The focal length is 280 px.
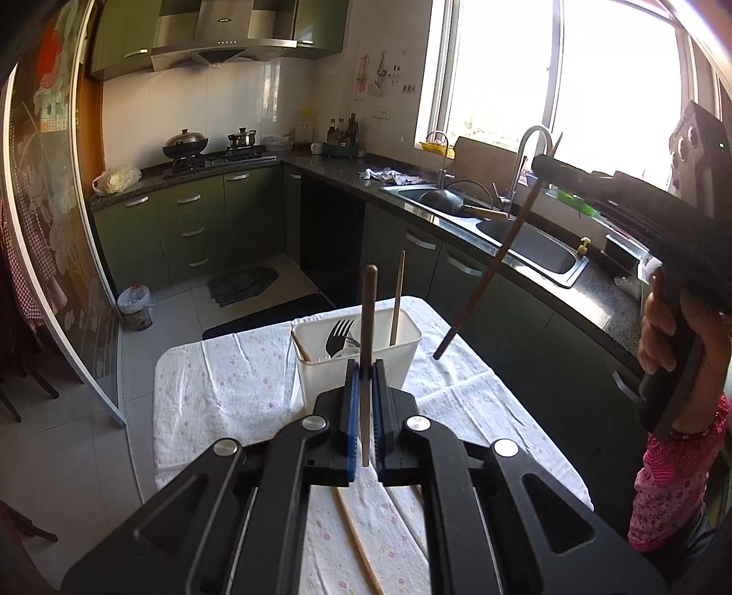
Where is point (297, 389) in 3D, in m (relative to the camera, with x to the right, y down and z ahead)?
(-0.106, 0.143, 0.429)

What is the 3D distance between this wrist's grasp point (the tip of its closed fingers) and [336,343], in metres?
0.224

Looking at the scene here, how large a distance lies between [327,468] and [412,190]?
1.255 meters

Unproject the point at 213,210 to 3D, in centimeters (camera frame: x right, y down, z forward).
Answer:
(-94.8, -56.5, 153.8)

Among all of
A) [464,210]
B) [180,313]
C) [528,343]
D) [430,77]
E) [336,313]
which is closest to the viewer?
[336,313]

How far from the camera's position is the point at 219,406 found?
0.378 meters

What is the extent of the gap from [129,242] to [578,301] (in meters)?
2.129

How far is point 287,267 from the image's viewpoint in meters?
2.046

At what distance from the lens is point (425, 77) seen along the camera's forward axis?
1214mm

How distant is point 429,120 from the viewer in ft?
4.631

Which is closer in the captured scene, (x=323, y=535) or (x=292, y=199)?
(x=323, y=535)

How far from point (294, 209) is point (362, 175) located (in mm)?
588

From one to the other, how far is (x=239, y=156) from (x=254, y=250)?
68.8 centimetres

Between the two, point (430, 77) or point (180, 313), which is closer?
point (430, 77)

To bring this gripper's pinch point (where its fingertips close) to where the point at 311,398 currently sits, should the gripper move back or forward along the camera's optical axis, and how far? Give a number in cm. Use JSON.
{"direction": "forward", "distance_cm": 19.6}

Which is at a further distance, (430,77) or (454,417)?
(430,77)

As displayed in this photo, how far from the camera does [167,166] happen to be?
4.900 ft

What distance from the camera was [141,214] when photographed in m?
1.219

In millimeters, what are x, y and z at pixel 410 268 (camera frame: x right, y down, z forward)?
(169, -114, 1017)

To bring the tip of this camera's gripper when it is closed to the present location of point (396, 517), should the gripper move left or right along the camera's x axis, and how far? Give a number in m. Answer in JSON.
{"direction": "right", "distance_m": 0.042}

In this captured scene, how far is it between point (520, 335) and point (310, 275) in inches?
54.43

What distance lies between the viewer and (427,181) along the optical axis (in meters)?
1.321

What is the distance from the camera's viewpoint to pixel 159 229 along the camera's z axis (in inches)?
53.42

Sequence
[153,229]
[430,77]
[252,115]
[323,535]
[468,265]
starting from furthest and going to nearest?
1. [252,115]
2. [153,229]
3. [430,77]
4. [468,265]
5. [323,535]

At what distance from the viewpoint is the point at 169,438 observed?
0.313 metres

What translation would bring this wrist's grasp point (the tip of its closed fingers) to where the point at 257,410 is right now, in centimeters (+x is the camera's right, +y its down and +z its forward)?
(-16.2, 13.5, 25.7)

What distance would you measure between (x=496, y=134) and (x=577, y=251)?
0.749 meters
